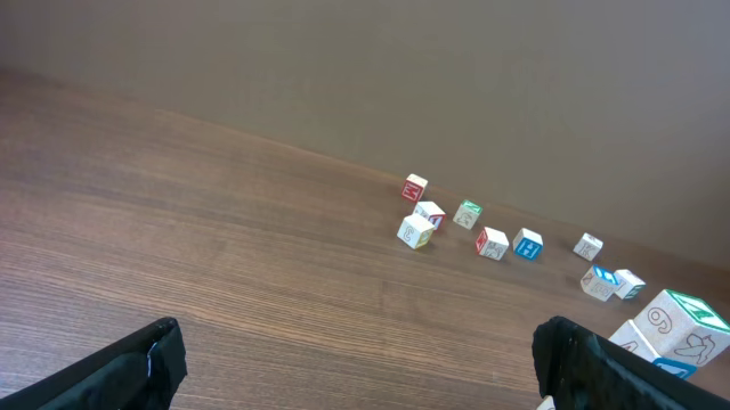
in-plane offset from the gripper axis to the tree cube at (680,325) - Right by 19.1 centimeters / down by 9.1 centimeters.
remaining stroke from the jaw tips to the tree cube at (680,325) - 9.8 centimeters.
